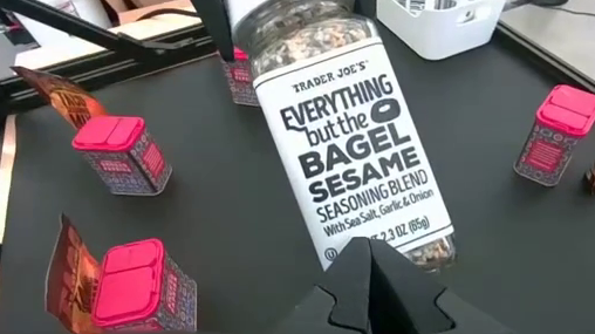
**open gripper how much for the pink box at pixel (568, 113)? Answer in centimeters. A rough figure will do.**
About 4 centimeters, judging by the image.

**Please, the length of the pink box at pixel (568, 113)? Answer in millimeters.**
I'd guess 99 millimeters.

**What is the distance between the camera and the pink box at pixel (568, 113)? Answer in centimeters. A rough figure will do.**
Its depth is about 36 centimeters.

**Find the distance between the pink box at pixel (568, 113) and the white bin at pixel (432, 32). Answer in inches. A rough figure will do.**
Just about 9 inches.

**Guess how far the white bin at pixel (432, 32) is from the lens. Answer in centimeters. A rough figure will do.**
Roughly 53 centimeters.

